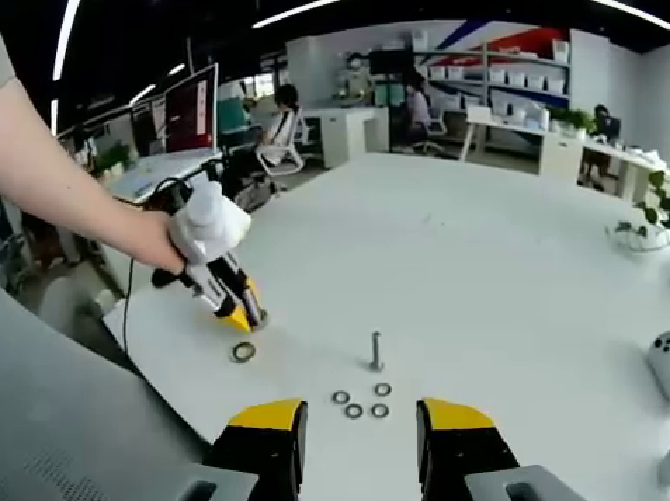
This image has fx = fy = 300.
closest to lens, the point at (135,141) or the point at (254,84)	The point at (135,141).
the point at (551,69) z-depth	3.35 metres.
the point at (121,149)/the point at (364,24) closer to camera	The point at (121,149).
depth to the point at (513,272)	0.44 metres.
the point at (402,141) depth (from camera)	4.08 metres.
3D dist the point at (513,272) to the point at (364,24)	6.23 metres.
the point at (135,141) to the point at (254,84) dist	2.56 metres.
